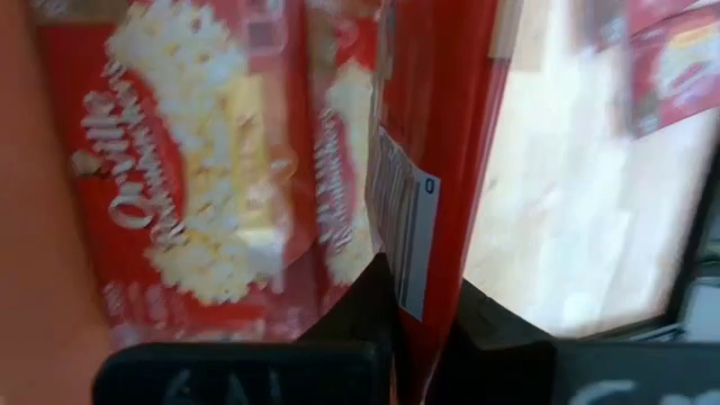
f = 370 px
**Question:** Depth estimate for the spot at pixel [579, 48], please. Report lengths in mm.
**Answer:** 308 millimetres or so.

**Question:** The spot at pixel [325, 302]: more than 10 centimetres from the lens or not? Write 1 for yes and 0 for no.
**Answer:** 1

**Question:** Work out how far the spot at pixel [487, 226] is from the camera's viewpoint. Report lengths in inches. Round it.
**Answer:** I'd say 13 inches.

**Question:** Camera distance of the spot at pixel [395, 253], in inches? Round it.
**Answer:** The spot at pixel [395, 253] sits about 3 inches away.

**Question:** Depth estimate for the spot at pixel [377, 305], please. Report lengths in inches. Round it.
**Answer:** Roughly 3 inches.

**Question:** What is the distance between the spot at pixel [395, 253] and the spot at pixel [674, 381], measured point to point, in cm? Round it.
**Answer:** My estimate is 5 centimetres.

